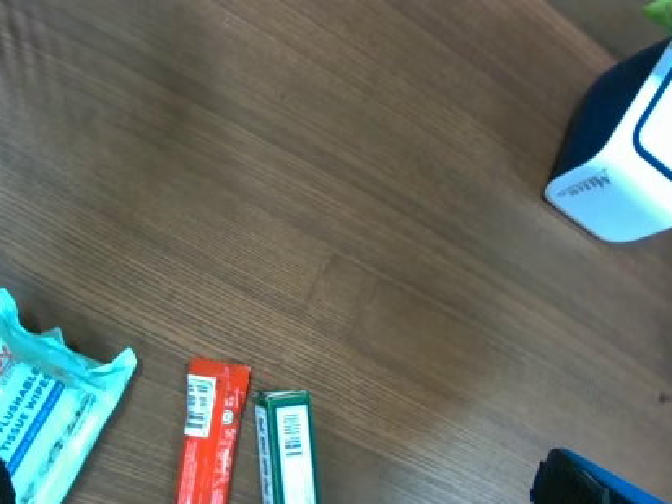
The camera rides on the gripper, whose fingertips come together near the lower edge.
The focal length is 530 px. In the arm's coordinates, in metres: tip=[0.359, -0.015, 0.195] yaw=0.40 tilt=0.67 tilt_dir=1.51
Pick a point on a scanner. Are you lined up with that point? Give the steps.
Scanner: pixel (658, 139)
Spot straight below the gripper: (148, 401)
Gap right in the image: about 0.320 m
Gap up in the image: about 0.173 m
Image right, in the arm's axes = (cos(yaw), sin(yaw)) = (cos(0.40), sin(0.40)) = (0.921, 0.389)
Image up, in the arm's axes = (-sin(yaw), cos(yaw)) = (-0.389, 0.921)
Move = gap right * image right + gap up * image up = 0.320 * (0.921, 0.389) + 0.173 * (-0.389, 0.921) = (0.227, 0.284) m
Goal = tip + move = (0.359, -0.015) + (0.227, 0.284) = (0.586, 0.269) m
Length of the move = sqrt(0.227^2 + 0.284^2) = 0.364 m
Lined up (within 0.02 m)? 0.364 >= 0.02, so no
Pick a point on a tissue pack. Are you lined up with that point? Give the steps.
Tissue pack: pixel (15, 439)
Spot straight below the gripper: (148, 401)
Gap right in the image: about -0.062 m
Gap up in the image: about -0.015 m
Image right, in the arm's axes = (cos(yaw), sin(yaw)) = (cos(0.40), sin(0.40)) = (0.921, 0.389)
Image up, in the arm's axes = (-sin(yaw), cos(yaw)) = (-0.389, 0.921)
Move = gap right * image right + gap up * image up = -0.062 * (0.921, 0.389) + (-0.015) * (-0.389, 0.921) = (-0.051, -0.038) m
Goal = tip + move = (0.359, -0.015) + (-0.051, -0.038) = (0.308, -0.053) m
Length of the move = sqrt((-0.051)^2 + (-0.038)^2) = 0.064 m
Lined up (within 0.02 m)? 0.064 >= 0.02, so no
